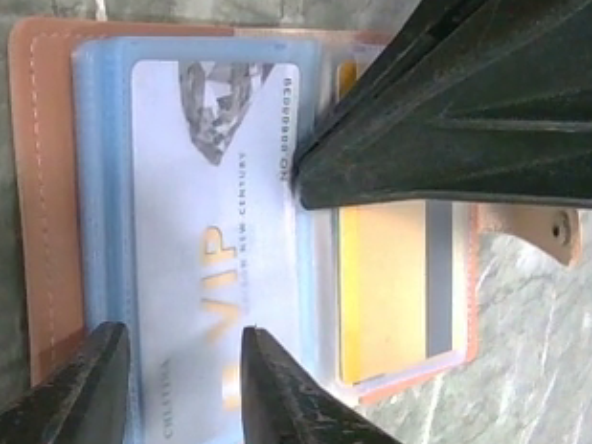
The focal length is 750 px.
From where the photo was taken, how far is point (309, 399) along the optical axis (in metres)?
0.106

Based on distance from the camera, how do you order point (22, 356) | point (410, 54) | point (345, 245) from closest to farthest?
point (22, 356)
point (410, 54)
point (345, 245)

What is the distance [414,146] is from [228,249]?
0.157 ft

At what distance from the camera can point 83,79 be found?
0.140 meters

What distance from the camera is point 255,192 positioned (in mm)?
177

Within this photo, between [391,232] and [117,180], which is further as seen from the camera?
[391,232]

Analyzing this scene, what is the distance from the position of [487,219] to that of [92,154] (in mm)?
154

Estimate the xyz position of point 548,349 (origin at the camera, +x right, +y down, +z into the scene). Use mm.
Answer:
(102, 52, 321)

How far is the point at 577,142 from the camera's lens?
180 mm

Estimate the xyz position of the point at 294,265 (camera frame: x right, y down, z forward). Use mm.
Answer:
(-1, 11, 188)

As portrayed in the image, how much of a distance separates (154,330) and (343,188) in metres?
0.057

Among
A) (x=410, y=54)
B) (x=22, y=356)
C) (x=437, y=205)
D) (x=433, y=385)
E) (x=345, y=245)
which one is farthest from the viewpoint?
(x=433, y=385)

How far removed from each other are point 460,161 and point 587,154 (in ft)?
0.093

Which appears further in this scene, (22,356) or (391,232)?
(391,232)

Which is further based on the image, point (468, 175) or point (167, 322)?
point (468, 175)

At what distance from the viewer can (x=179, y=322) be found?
0.162 meters

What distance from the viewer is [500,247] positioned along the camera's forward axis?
0.922ft

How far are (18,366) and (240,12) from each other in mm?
95

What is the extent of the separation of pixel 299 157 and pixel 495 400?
155 millimetres

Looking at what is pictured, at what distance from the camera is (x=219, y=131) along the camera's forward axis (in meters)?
0.165

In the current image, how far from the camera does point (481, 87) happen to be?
0.536 feet

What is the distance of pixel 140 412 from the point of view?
0.156 metres

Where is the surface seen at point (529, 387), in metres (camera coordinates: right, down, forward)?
(0.092, 0.067, 0.313)
